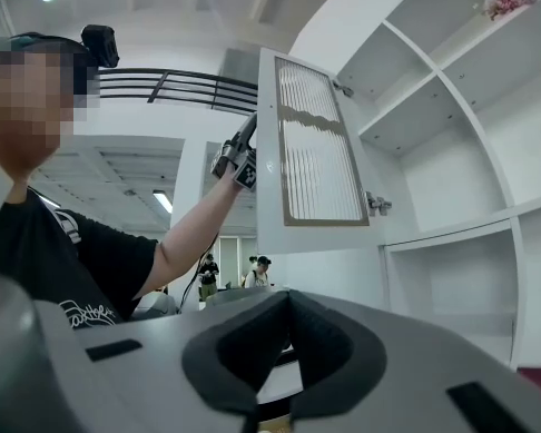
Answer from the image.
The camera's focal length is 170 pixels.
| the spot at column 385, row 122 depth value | 35.2 cm |
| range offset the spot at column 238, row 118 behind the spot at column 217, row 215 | 130.6 cm |
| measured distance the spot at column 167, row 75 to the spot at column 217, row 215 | 272.2 cm |
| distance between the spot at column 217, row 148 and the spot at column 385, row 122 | 159.0 cm |
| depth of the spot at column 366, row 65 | 42.3 cm |
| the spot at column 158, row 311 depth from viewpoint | 58.4 cm |
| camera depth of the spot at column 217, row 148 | 162.1 cm |
